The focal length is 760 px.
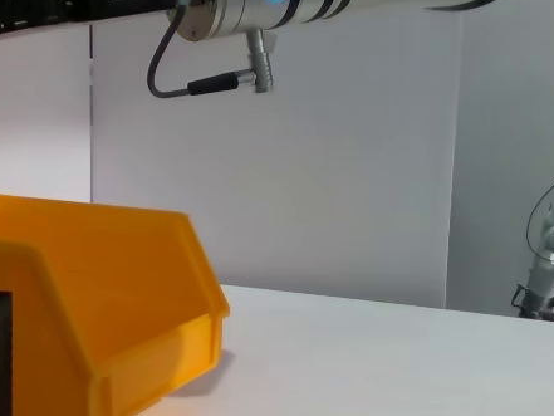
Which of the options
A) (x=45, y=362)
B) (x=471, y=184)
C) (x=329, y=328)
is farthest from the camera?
(x=471, y=184)

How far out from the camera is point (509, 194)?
98.59 inches

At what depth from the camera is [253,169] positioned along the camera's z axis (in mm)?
817

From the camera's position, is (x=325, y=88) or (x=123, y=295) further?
(x=325, y=88)

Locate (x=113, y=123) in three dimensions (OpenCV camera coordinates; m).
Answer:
(-0.181, -0.094, 0.846)

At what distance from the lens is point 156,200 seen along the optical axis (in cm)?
84.7

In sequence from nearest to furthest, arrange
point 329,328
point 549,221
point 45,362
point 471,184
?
point 45,362 < point 329,328 < point 549,221 < point 471,184

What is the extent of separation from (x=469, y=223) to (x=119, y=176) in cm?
186.9

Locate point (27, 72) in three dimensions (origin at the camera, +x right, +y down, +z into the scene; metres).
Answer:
(-0.242, -0.131, 0.737)

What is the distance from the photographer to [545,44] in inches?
95.71

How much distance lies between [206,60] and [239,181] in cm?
13.3

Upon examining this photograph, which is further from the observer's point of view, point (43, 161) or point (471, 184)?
point (471, 184)

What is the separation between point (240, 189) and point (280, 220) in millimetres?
55

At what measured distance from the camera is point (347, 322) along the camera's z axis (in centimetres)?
68.7

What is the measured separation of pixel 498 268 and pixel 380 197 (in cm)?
186.1

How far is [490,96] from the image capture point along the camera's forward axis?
2.475 meters

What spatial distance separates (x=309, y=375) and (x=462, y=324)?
0.200 m

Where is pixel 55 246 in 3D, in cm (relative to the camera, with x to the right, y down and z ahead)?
(-15.4, 2.7, 53.3)

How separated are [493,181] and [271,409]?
2.144m

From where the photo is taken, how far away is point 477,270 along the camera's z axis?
255.2 cm

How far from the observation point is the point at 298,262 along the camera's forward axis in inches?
32.25

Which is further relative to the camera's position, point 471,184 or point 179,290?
point 471,184

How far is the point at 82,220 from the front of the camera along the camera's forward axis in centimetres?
52.3
